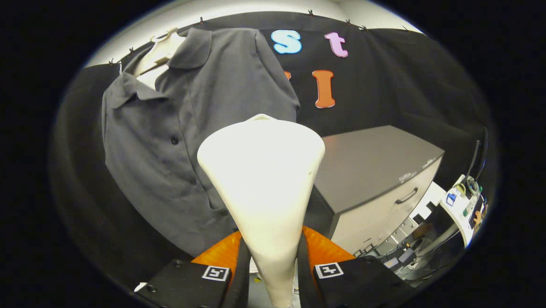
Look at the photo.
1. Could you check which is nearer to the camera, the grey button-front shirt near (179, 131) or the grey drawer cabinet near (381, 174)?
the grey button-front shirt
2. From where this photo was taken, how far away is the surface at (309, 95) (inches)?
41.2 inches
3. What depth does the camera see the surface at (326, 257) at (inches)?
2.8 inches
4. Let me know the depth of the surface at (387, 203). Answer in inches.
11.7 inches
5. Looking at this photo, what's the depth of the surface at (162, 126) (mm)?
238 millimetres
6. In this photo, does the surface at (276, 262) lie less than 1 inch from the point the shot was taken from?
nope
